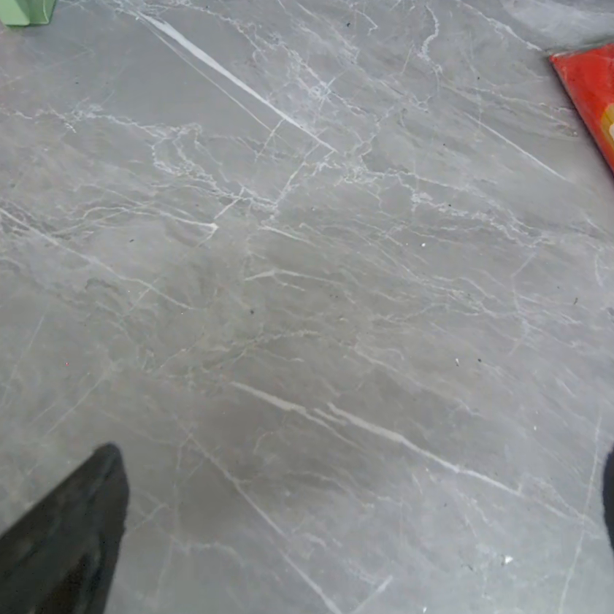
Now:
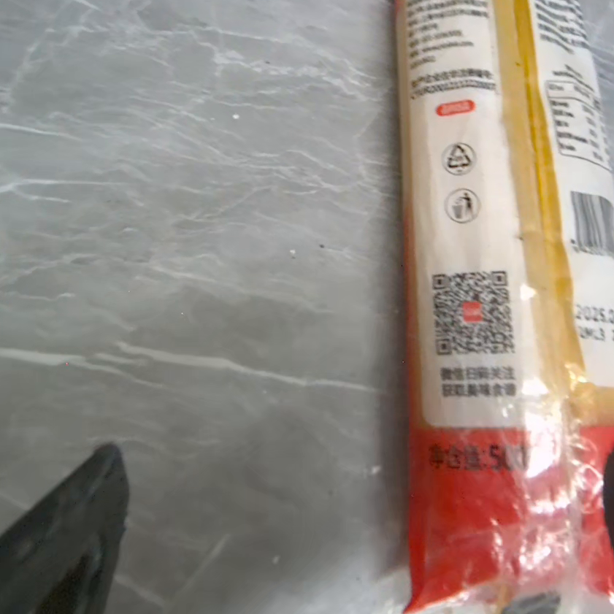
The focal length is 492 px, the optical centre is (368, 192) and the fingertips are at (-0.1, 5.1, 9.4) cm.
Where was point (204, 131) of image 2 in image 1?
[400, 253]
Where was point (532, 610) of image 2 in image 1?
out of view
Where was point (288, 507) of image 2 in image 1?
[436, 569]
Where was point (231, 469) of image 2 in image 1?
[397, 524]
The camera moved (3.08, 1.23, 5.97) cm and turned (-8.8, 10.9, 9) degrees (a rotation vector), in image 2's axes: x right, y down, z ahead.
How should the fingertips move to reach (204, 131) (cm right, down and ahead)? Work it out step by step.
Match in image 1: (400, 253)
Lens distortion: small
Corrected for the turn = (400, 253) rotated by (8.8, -10.9, -9) degrees = (310, 179)
Shift in x = 310 - 204 = 106 px
Pixels from centre = 310 - 368 = -58 px
Depth = (focal length * move right - pixels from centre * move ahead) / shift = (492 * 3.08 - (-58) * 5.97) / 106 = (1515.36 - (-346.26)) / 106 = 1861.62 / 106 = 17.6 cm
Right of the camera: about -5.9 cm
Down from the camera: about -2.0 cm
From the fingertips = (right, down, depth) - fingertips = (-5.9, -2.0, 17.6) - (-0.1, 5.1, 9.4) = (-5.8, -7.1, 8.2) cm
If I closed now, would that point be between the fingertips? no
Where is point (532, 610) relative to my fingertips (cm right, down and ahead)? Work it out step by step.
Match in image 1: out of view, so can't triangulate
Estimated depth: about 13.8 cm
Right of the camera: about 4.6 cm
Down from the camera: about 11.0 cm
From the fingertips = (right, down, depth) - fingertips = (4.6, 11.0, 13.8) - (-0.1, 5.1, 9.4) = (4.7, 5.9, 4.4) cm
If I closed now, would that point be between the fingertips? no
